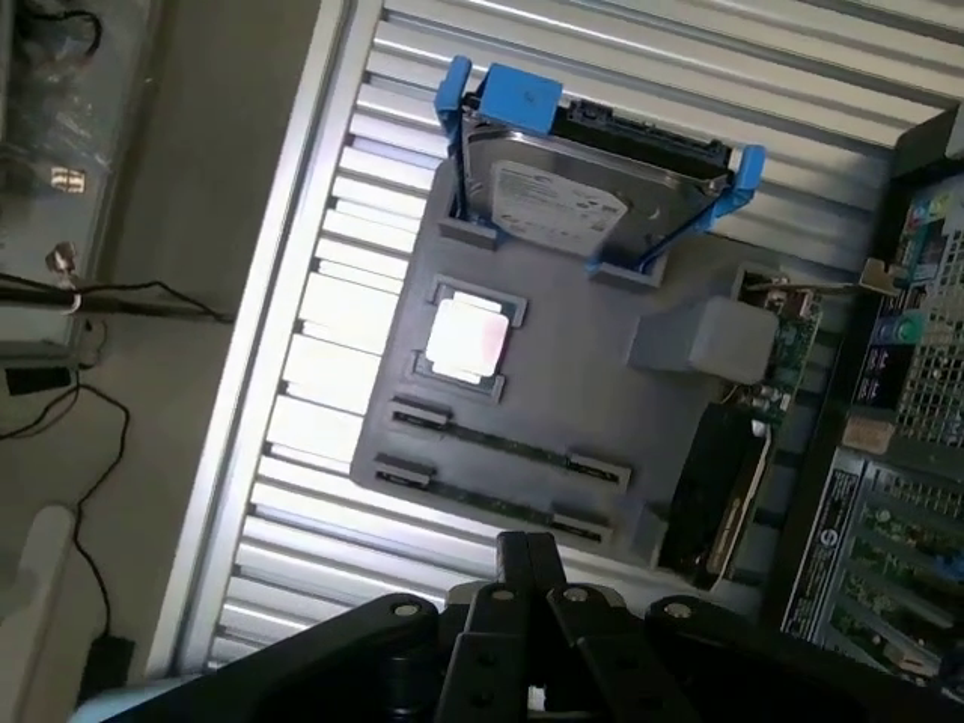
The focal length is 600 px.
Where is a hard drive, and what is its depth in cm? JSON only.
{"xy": [580, 198], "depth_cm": 25.4}
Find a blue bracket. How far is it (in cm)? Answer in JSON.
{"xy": [505, 94], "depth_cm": 20.6}
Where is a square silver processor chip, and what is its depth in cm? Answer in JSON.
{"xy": [469, 339], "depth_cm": 34.6}
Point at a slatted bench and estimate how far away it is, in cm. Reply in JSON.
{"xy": [324, 384], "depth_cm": 36.8}
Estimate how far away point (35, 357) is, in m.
1.064
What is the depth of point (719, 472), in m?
0.303
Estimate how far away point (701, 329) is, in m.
0.225
